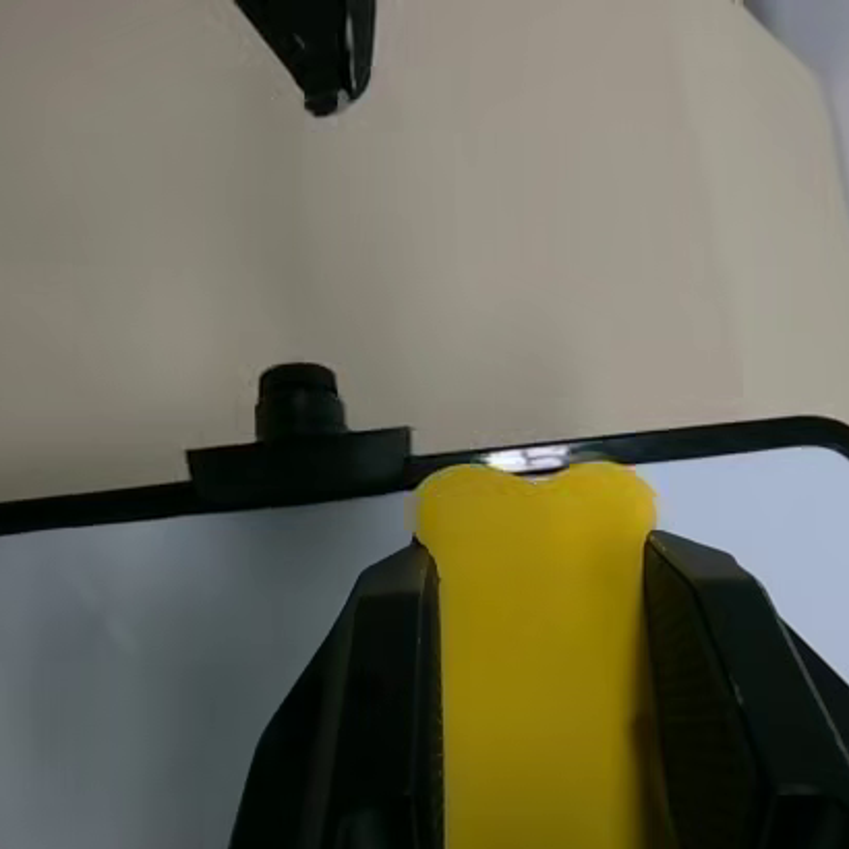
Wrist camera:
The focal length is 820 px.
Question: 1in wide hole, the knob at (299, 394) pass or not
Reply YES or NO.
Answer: YES.

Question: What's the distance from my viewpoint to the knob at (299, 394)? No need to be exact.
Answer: Roughly 0.11m.

